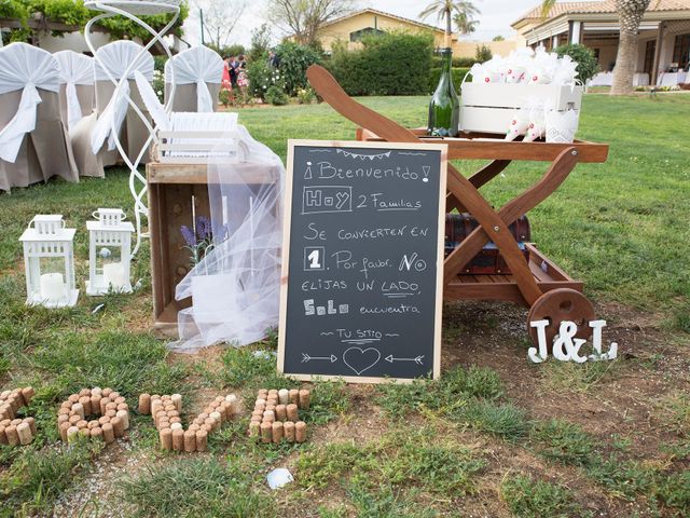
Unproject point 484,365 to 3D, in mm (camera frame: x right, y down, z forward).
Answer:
(661, 503, 3021)

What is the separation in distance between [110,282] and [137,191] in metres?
3.17

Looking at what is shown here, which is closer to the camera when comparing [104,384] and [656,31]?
[104,384]

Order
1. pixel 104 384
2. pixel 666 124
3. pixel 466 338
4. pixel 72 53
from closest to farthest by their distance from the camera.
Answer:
pixel 104 384 → pixel 466 338 → pixel 72 53 → pixel 666 124

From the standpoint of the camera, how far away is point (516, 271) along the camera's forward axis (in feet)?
10.0

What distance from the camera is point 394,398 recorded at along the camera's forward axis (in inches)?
105

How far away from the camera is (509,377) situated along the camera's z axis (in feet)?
9.53

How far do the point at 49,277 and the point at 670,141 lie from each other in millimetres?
10620

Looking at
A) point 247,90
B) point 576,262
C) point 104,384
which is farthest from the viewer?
point 247,90

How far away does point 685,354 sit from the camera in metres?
3.20

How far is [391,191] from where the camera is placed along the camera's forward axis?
284cm

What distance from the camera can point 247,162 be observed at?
3189 mm

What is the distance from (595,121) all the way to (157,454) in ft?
43.8

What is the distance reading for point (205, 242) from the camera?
3336mm

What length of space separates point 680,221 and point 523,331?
9.95 feet

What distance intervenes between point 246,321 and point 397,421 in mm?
1017

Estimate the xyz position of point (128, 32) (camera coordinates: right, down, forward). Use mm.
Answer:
(-4748, -4961, 14008)

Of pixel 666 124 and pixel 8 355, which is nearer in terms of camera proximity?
pixel 8 355

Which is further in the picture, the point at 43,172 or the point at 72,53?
the point at 72,53

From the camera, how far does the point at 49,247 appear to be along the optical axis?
356 centimetres

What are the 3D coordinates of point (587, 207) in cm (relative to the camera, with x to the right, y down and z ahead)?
(233, -49, 615)

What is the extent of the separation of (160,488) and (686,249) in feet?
13.9

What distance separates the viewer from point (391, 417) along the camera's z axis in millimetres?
2549
